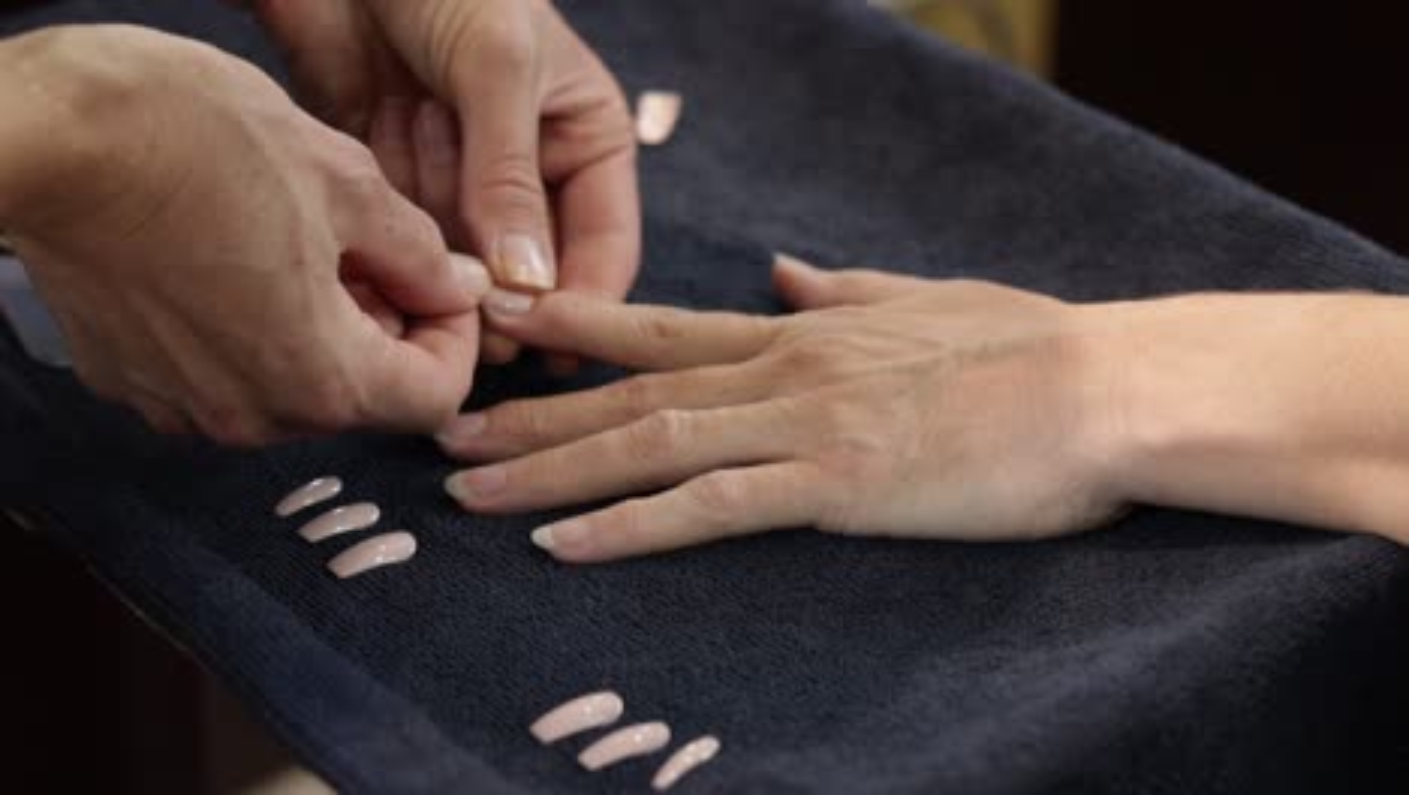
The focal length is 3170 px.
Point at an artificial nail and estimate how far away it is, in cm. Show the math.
Pixel: (579, 718)
Opposite edges: (534, 733), (621, 703)
Span in pixels = sqrt((621 - 534)^2 + (733 - 703)^2) = 92 px
Real span: about 2.2 cm
Depth = focal length * real span / span in pixels = 3170 * 2.2 / 92 = 75.8 cm
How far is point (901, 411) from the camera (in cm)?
82.6
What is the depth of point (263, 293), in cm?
78.6
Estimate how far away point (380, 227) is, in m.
0.818
